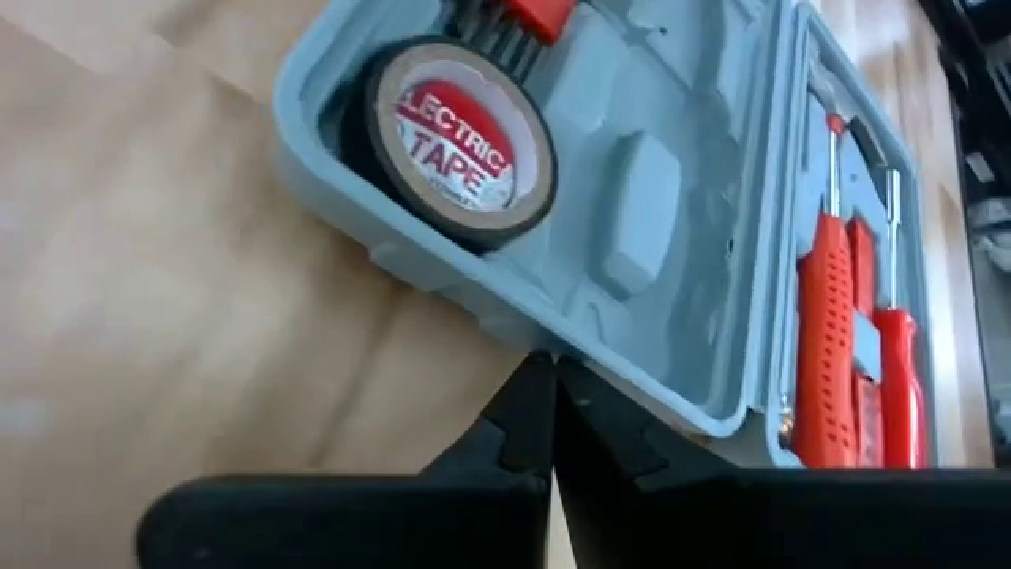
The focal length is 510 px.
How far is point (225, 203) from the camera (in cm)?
8.4
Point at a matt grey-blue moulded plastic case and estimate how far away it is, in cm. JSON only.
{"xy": [643, 285], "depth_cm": 13.0}
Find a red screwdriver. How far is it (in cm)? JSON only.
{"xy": [904, 410], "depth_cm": 17.4}
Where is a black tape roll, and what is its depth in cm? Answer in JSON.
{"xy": [462, 160], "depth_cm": 9.9}
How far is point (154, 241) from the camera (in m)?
0.076
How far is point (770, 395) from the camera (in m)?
0.131
